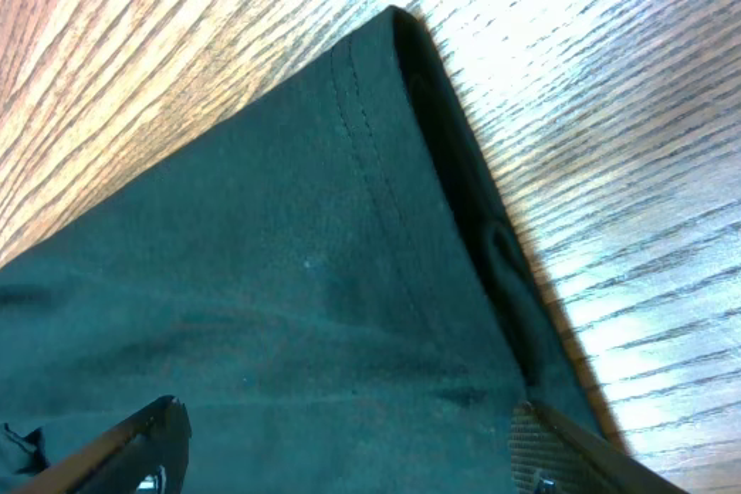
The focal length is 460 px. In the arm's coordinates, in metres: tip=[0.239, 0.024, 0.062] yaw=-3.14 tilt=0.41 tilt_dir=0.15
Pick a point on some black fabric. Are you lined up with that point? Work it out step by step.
Black fabric: at (385, 320)
Where the gripper would land: (435, 264)
Error right in the image ≈ -0.013 m
Error up in the image ≈ -0.020 m
Image right, in the arm's axes = (cos(yaw), sin(yaw)) = (cos(-3.14), sin(-3.14)) = (-1.000, -0.002)
Image up, in the arm's axes = (-sin(yaw), cos(yaw)) = (0.002, -1.000)
Move = error right × image right + error up × image up = -0.013 × (-1.000, -0.002) + (-0.020) × (0.002, -1.000) = (0.013, 0.020) m
New position = tip + move = (0.239, 0.024) + (0.013, 0.020) = (0.252, 0.044) m
Distance to move = √(0.013² + 0.020²) = 0.024 m
Lined up (within 0.02 m)? 0.024 ≥ 0.02, so no
